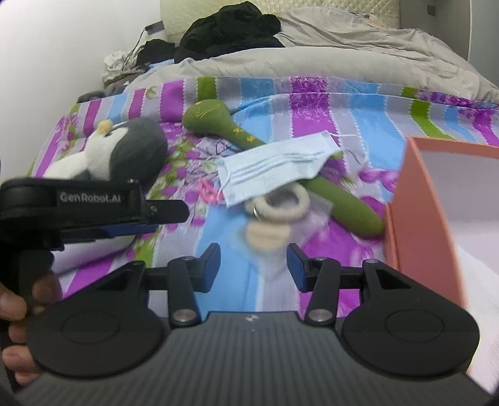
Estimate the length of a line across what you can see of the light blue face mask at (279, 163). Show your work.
Physical size ≈ 17.3 cm
Edges: (220, 184), (336, 144)
Size in pixels = √((336 - 220)² + (184 - 144)²) = 123 px
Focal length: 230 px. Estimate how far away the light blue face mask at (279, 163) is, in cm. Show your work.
Depth = focal length · physical size / size in pixels = 230 · 17.3 / 123 = 32.3 cm
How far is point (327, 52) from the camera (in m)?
0.47
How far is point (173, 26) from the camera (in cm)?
140.8
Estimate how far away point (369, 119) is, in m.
0.39
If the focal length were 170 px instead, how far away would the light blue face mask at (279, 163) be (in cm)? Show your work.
Depth = focal length · physical size / size in pixels = 170 · 17.3 / 123 = 23.9 cm
